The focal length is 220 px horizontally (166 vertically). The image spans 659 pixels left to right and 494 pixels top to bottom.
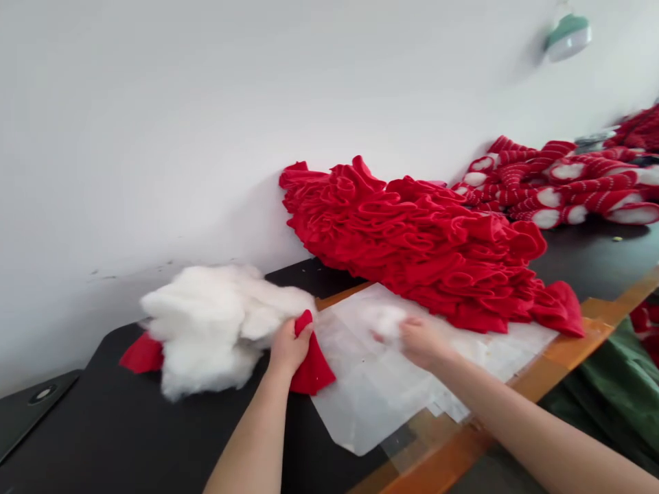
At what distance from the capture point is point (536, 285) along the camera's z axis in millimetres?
372

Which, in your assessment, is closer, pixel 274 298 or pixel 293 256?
pixel 274 298

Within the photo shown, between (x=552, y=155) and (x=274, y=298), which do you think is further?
(x=552, y=155)

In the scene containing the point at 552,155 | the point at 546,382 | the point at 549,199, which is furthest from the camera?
the point at 552,155

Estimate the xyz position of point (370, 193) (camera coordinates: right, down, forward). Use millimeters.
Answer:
(69, -122, 377)

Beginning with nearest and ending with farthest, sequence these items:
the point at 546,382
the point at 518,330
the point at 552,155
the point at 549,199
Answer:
the point at 546,382
the point at 518,330
the point at 549,199
the point at 552,155

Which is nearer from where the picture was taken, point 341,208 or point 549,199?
point 341,208

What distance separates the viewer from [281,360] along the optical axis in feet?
1.02

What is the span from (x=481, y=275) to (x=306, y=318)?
31.3 centimetres

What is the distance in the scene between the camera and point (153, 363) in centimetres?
35.7

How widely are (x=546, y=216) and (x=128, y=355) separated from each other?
1.10 metres

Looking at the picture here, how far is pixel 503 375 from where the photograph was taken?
0.30 meters

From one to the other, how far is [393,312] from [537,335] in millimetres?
237

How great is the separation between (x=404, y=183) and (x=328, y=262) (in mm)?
336

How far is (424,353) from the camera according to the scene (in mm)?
285

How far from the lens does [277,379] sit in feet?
0.95

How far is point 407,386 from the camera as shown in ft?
1.01

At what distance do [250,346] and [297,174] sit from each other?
516 mm

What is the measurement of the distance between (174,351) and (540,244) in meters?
0.63

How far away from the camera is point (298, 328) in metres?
0.38

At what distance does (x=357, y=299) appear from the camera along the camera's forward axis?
19.52 inches

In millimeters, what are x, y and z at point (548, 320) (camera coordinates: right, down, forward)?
(345, 156, 359)

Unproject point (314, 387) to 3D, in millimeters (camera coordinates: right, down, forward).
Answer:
(-23, 279, 320)
